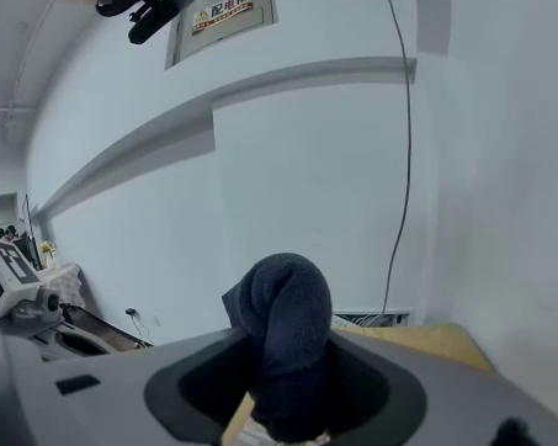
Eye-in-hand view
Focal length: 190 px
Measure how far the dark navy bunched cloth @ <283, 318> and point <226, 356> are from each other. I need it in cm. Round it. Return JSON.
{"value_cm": 3}
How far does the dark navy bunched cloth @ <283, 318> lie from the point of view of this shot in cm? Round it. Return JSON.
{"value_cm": 8}
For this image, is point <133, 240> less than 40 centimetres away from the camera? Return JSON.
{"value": false}
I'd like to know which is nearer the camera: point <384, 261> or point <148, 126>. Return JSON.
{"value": "point <384, 261>"}
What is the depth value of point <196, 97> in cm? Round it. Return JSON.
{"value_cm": 56}
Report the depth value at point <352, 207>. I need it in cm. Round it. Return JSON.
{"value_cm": 53}
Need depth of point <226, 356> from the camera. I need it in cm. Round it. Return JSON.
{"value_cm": 7}
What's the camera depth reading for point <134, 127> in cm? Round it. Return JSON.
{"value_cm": 65}
